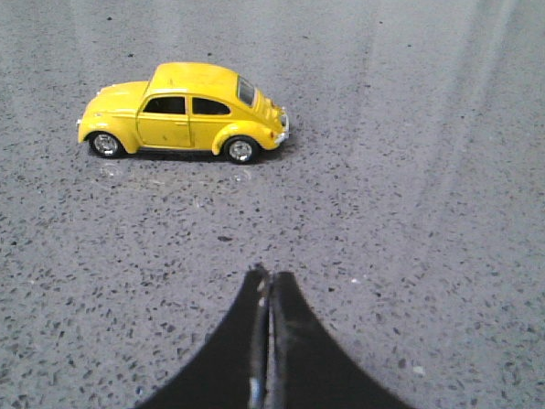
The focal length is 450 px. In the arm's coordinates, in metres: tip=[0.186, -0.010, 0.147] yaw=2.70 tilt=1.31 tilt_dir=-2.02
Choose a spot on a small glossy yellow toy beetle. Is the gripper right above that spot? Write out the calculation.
Small glossy yellow toy beetle: pixel (195, 106)
Where the gripper would land: (271, 378)
Offset right in the image ≈ -0.035 m
Offset up in the image ≈ 0.124 m
Image right, in the arm's axes = (cos(yaw), sin(yaw)) = (cos(2.70), sin(2.70)) = (-0.904, 0.427)
Image up, in the arm's axes = (-sin(yaw), cos(yaw)) = (-0.427, -0.904)
Move = offset right · image right + offset up · image up = -0.035 · (-0.904, 0.427) + 0.124 · (-0.427, -0.904) = (-0.021, -0.127) m
New position = tip + move = (0.186, -0.010) + (-0.021, -0.127) = (0.165, -0.137) m
Distance to move = √((-0.021)² + (-0.127)²) = 0.129 m
Lined up (within 0.02 m)? 0.129 ≥ 0.02, so no
